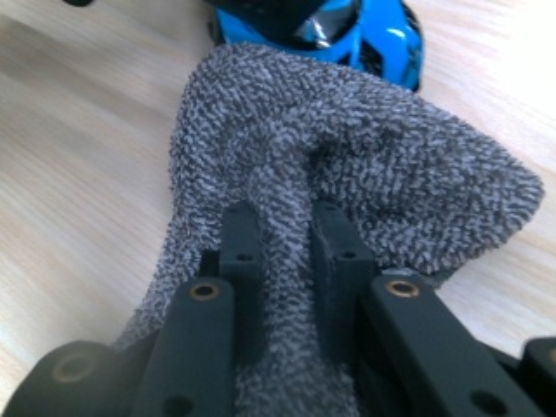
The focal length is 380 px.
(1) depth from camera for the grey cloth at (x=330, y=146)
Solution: 9.2 centimeters
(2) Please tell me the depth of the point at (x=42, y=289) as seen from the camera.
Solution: 11.5 centimeters
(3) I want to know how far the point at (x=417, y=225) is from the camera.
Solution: 9.2 centimeters
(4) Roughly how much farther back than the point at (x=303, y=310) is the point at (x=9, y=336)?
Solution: 3.0 centimeters
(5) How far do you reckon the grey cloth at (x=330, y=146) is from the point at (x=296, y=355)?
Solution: 4.8 centimeters
